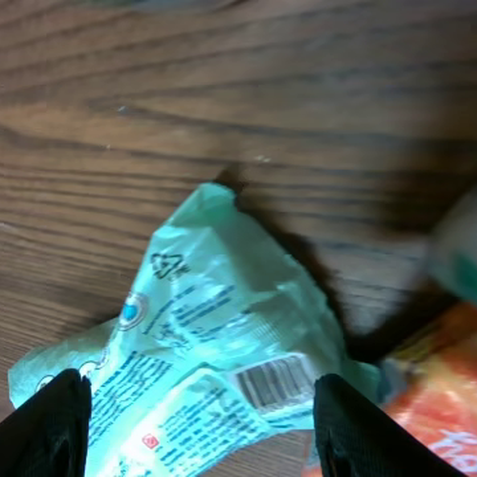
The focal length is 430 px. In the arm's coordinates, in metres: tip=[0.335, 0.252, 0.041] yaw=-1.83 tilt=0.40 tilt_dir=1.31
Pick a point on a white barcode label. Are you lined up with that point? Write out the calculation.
White barcode label: at (273, 383)
Where the gripper would land: (250, 328)
Error right in the image: about 0.008 m
Error up in the image: about -0.017 m
Image right, in the arm's axes = (cos(yaw), sin(yaw)) = (cos(-1.83), sin(-1.83)) = (-0.256, -0.967)
Image up, in the arm's axes = (-sin(yaw), cos(yaw)) = (0.967, -0.256)
Move = error right * image right + error up * image up = 0.008 * (-0.256, -0.967) + (-0.017) * (0.967, -0.256) = (-0.018, -0.003) m
Target = tip + move = (0.335, 0.252) + (-0.018, -0.003) = (0.317, 0.249) m
Length of the move = sqrt((-0.018)^2 + (-0.003)^2) = 0.018 m
Lined up (within 0.02 m)? 0.018 < 0.02, so yes
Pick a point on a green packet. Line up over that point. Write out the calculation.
Green packet: at (206, 363)
Where the gripper would land: (250, 328)
Error right in the image: about -0.013 m
Error up in the image: about -0.017 m
Image right, in the arm's axes = (cos(yaw), sin(yaw)) = (cos(-1.83), sin(-1.83)) = (-0.256, -0.967)
Image up, in the arm's axes = (-sin(yaw), cos(yaw)) = (0.967, -0.256)
Move = error right * image right + error up * image up = -0.013 * (-0.256, -0.967) + (-0.017) * (0.967, -0.256) = (-0.013, 0.017) m
Target = tip + move = (0.335, 0.252) + (-0.013, 0.017) = (0.322, 0.269) m
Length of the move = sqrt((-0.013)^2 + 0.017^2) = 0.021 m
Lined up before the move (within 0.02 m)? 0.021 >= 0.02, so no
